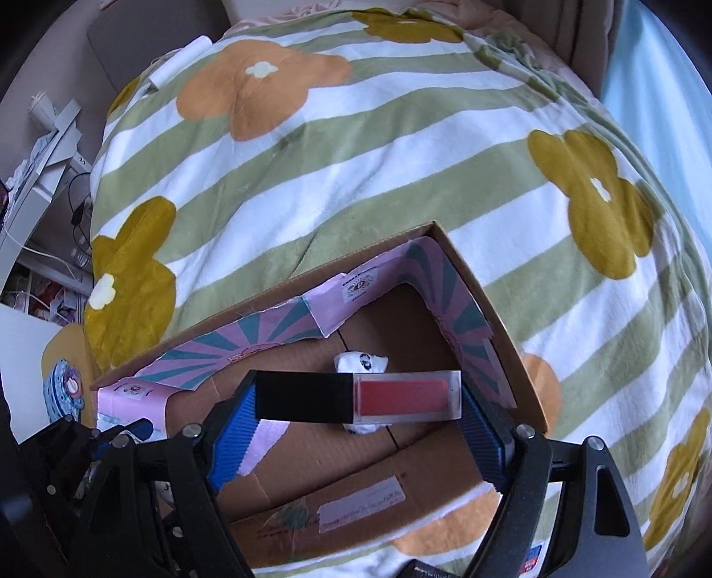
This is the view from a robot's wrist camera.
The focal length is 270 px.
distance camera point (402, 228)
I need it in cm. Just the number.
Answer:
26.6
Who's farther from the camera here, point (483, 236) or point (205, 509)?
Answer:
point (483, 236)
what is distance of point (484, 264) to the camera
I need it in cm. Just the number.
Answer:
25.4
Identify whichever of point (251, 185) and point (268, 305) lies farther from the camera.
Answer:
point (251, 185)
